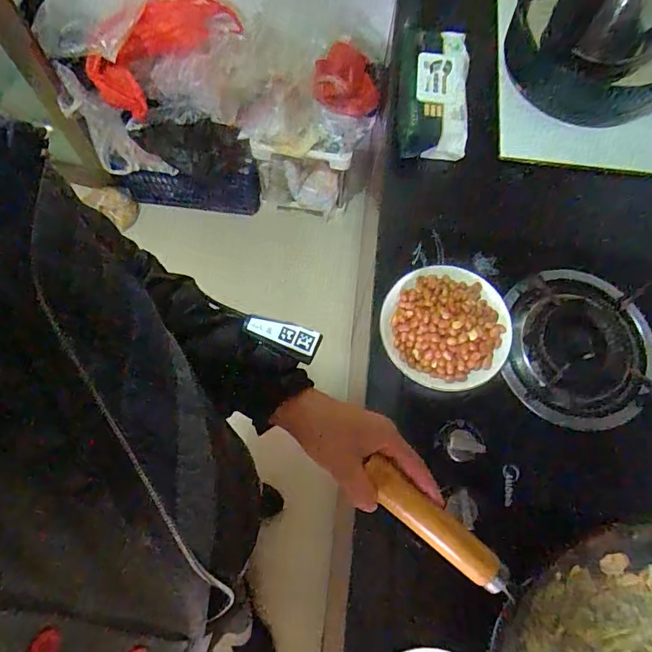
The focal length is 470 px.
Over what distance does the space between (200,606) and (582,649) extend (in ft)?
1.366

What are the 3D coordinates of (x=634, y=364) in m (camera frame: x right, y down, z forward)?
(0.423, 0.053, 0.645)

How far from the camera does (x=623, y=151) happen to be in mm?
906

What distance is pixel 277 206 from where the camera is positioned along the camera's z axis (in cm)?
155.2

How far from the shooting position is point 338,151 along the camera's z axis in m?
1.280

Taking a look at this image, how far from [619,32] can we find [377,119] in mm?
591

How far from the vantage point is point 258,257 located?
1793 mm

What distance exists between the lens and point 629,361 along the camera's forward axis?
64.5 centimetres

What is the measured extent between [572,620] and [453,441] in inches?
8.26

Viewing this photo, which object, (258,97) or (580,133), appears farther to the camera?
(258,97)

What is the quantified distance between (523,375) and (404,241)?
0.974 metres

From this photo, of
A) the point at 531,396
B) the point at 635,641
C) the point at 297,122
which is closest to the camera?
the point at 635,641

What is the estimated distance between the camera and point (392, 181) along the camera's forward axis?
1387 millimetres

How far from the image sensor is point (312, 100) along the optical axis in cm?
116.7

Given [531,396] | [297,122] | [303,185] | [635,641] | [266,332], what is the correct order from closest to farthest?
[266,332], [635,641], [531,396], [297,122], [303,185]

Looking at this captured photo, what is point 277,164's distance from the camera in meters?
1.357

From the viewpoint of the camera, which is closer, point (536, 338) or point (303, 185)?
point (536, 338)

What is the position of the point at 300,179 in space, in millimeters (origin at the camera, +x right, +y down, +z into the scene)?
(-76, -441, 1415)

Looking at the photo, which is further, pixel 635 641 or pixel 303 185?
pixel 303 185

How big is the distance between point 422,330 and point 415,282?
68 millimetres

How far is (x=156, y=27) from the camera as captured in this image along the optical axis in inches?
46.67

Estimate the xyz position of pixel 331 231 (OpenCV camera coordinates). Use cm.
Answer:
(2.0, -31.7, 158.4)

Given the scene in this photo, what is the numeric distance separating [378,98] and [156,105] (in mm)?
565
